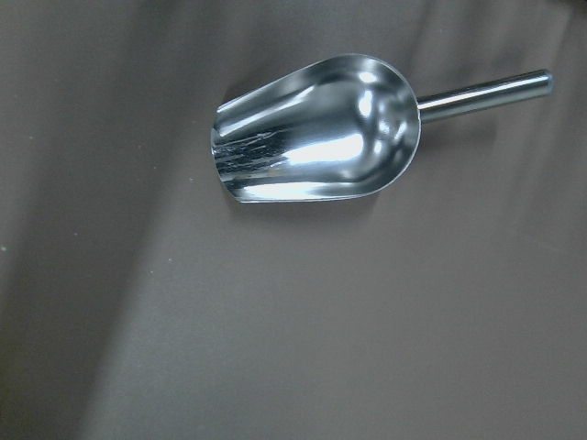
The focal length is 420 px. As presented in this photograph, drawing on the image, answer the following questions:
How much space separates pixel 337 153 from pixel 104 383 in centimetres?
24.8

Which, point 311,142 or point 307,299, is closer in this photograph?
point 311,142

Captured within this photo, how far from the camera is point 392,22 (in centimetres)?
32.4

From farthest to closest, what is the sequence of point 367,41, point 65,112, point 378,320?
point 378,320 → point 367,41 → point 65,112

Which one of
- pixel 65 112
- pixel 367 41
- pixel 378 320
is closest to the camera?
pixel 65 112

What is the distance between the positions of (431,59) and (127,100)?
23.2 cm

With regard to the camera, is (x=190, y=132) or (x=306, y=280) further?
(x=306, y=280)

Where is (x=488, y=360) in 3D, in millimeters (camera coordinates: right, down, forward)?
(166, 122, 363)

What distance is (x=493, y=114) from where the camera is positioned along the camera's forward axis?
13.44 inches

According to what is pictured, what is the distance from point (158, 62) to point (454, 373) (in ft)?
1.125

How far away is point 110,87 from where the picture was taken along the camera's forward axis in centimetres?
30.4

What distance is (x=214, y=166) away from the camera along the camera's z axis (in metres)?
0.318

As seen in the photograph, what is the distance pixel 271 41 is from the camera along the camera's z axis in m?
0.314

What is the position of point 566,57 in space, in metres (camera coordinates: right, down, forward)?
(0.221, -0.132, 0.344)

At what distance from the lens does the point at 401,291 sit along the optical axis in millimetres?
347

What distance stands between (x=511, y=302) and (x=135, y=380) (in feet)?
1.028

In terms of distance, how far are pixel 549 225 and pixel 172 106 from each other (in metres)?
0.320

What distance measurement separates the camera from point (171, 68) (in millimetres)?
307

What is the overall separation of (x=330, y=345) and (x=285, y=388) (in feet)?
0.164

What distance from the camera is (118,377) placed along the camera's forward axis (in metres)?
0.325

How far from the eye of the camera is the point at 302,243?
0.332 m

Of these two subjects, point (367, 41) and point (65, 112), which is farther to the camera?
point (367, 41)

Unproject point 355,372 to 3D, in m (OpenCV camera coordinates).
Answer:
(0.050, 0.127, 0.349)
